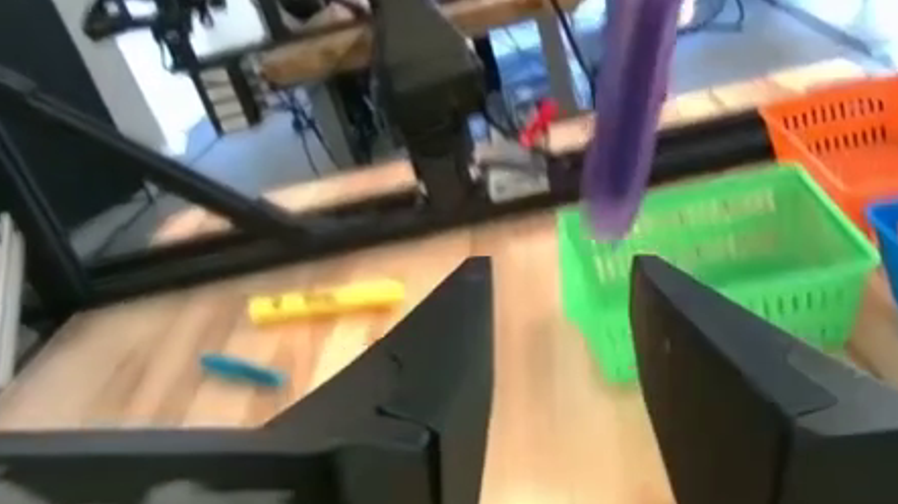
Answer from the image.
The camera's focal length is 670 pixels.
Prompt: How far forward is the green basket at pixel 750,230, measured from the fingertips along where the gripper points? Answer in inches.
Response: roughly 11.2 inches

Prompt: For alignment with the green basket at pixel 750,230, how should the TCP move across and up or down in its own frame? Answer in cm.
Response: right: 14.0 centimetres / down: 12.3 centimetres

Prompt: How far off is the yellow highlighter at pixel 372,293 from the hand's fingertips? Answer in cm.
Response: roughly 39.4 centimetres

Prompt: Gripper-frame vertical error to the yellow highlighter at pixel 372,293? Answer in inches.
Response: down: 7.6 inches

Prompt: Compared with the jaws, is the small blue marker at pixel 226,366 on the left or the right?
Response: left

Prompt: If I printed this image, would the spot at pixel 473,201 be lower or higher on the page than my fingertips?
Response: higher

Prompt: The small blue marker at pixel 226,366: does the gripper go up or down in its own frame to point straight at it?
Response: down

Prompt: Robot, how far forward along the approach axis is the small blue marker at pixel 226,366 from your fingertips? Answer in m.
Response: roughly 0.279 metres

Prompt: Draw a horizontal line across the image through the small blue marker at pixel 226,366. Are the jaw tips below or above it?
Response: above

